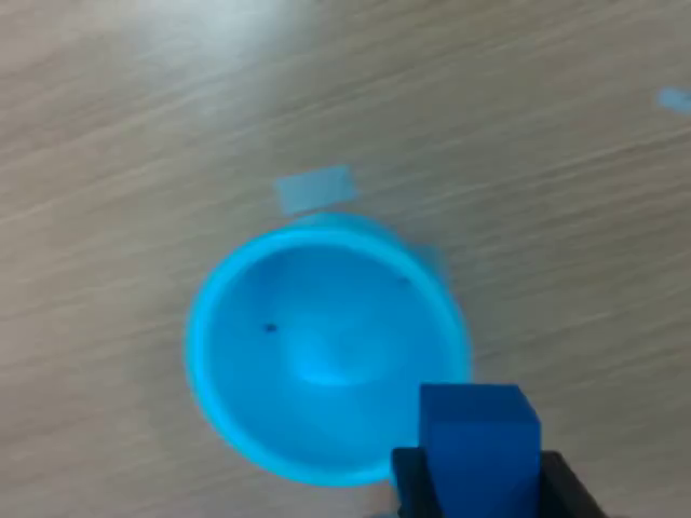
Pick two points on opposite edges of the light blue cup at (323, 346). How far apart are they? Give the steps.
Real size ≈ 9.9 cm
Endpoints: (238, 449), (406, 247)
Size in pixels = √((406 - 238)² + (449 - 247)²) = 263 px
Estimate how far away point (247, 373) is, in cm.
27.3
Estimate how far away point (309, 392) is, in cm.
29.7
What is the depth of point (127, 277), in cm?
30.9
